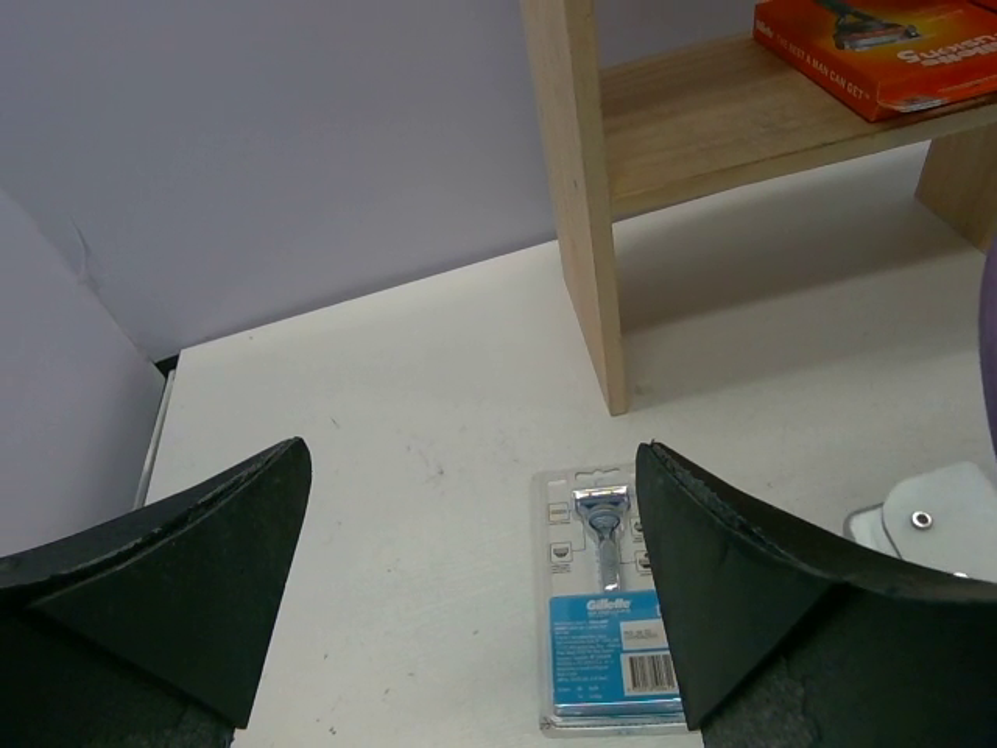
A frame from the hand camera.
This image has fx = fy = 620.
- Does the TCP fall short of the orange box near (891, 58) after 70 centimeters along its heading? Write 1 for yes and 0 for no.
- 0
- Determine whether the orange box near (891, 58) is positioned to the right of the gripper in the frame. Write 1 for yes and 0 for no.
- 1
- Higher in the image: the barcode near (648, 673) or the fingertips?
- the fingertips
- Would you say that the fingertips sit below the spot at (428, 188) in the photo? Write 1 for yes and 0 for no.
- 1
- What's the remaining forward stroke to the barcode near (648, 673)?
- 1.7 centimeters
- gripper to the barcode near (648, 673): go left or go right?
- right
